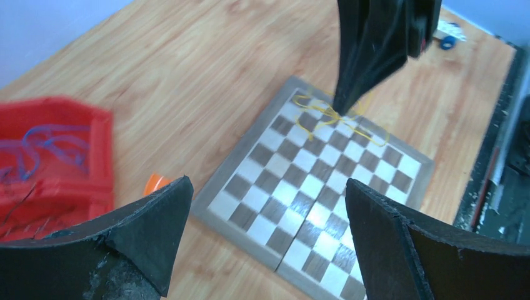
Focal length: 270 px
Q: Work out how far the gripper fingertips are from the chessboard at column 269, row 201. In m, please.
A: 0.239 m.
